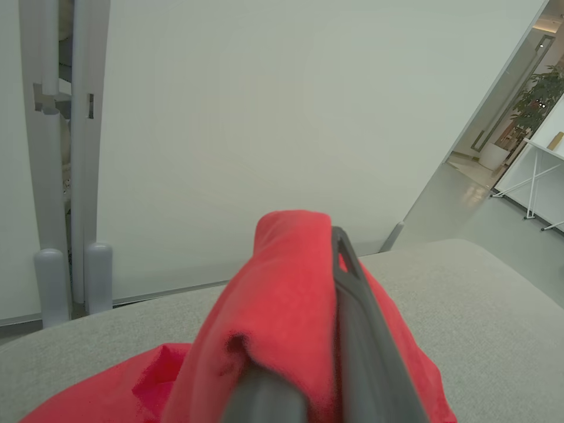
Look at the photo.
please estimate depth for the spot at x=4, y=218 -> It's about 44.4 cm away.
